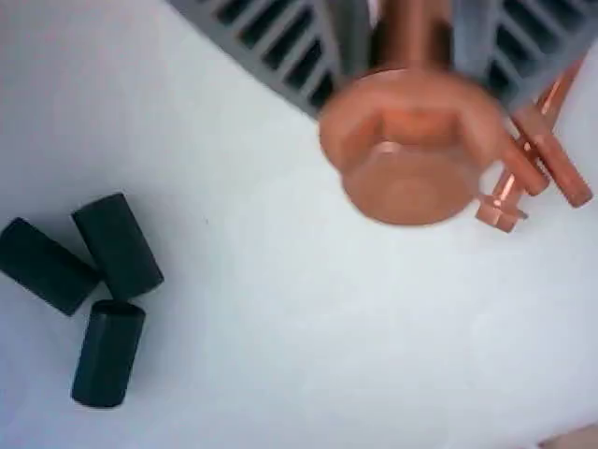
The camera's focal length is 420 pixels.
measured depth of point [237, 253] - 283 millimeters
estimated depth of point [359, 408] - 271 millimeters
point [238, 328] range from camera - 279 millimeters
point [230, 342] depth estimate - 278 millimeters
